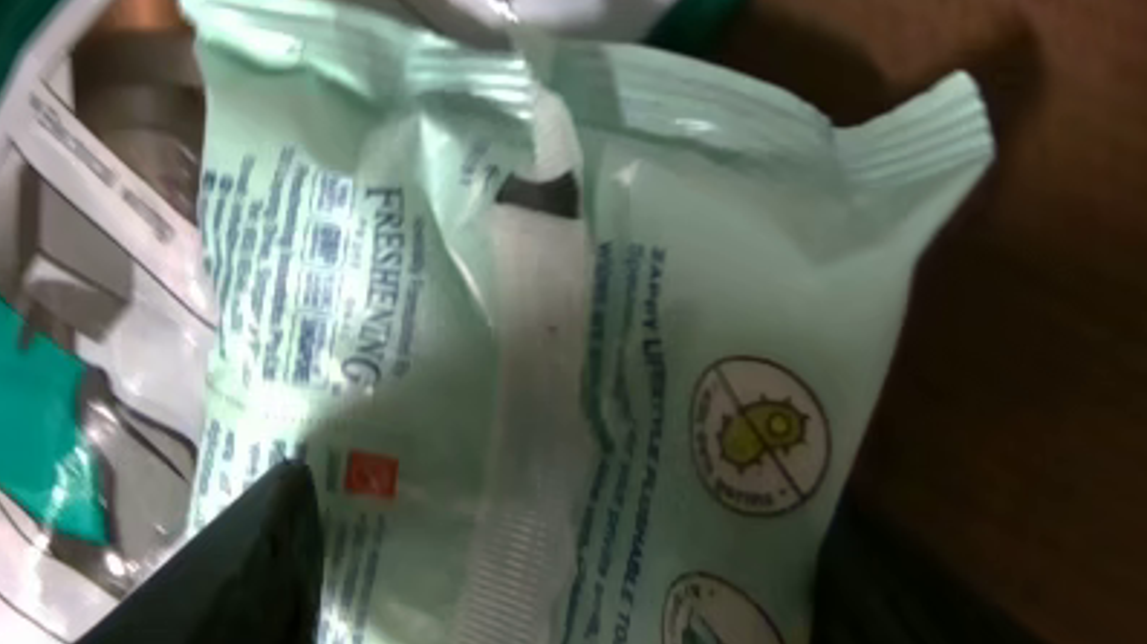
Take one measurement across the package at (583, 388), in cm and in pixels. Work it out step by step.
True span ≈ 6.3 cm
Opposite edges: (217, 344), (865, 422)
Span in pixels = √((865 - 217)² + (422 - 344)²) = 653 px
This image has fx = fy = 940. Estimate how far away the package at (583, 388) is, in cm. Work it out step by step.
Distance from the camera = focal length × true span / span in pixels = 940 × 6.3 / 653 = 9.1 cm
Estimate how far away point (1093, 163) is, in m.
0.100
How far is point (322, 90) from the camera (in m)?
0.098
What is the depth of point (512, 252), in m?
0.084
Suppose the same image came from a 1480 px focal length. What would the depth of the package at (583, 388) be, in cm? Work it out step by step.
Distance from the camera = focal length × true span / span in pixels = 1480 × 6.3 / 653 = 14.3 cm
